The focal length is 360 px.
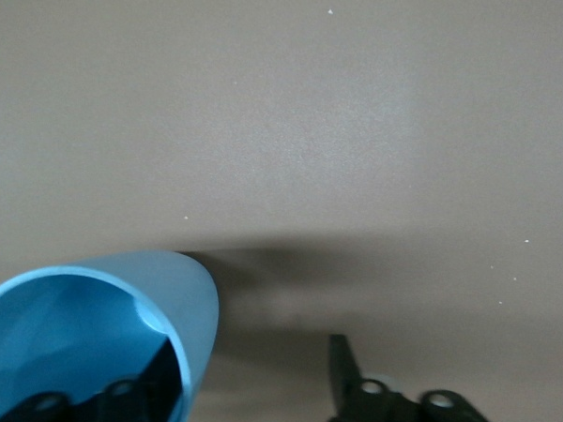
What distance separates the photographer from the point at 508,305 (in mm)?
202

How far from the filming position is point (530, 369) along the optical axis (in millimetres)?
204

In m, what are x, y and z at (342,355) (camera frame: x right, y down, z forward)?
(0.023, 0.054, 0.135)

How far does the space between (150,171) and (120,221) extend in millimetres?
34

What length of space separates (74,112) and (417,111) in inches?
7.37

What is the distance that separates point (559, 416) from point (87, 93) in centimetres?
32.3

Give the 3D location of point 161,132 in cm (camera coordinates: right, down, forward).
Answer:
(-6.6, -4.3, 19.9)

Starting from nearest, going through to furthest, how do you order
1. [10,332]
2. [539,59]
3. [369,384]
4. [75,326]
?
1. [369,384]
2. [10,332]
3. [75,326]
4. [539,59]

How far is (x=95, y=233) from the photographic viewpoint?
0.20 meters

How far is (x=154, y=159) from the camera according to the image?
0.658ft

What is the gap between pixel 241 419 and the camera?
211 mm

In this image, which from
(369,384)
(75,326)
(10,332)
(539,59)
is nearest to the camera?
(369,384)

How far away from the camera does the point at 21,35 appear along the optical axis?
197 mm

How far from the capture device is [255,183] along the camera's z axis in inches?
7.88

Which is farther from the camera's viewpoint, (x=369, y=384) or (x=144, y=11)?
(x=144, y=11)

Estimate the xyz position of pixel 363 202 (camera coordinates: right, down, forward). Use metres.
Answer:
(0.045, -0.005, 0.199)

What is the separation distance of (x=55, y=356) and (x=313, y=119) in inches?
6.59

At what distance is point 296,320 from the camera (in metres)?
0.21

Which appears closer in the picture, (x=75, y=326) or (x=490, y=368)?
(x=75, y=326)

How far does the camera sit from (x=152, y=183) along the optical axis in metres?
0.20

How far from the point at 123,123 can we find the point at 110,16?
5.7 centimetres

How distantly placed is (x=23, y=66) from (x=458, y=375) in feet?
0.98

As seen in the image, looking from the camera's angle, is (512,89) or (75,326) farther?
(512,89)
